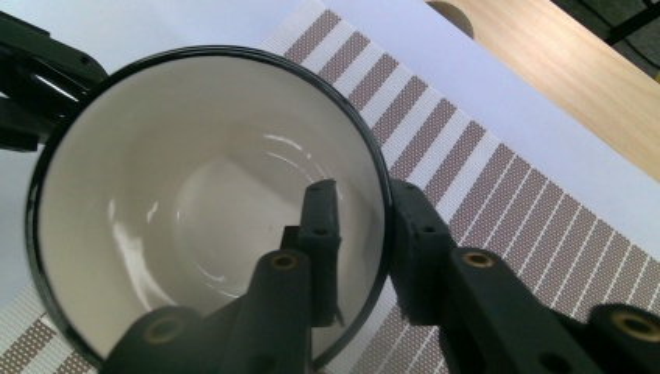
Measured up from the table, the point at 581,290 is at 0 inches.
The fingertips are 3 inches off the table.
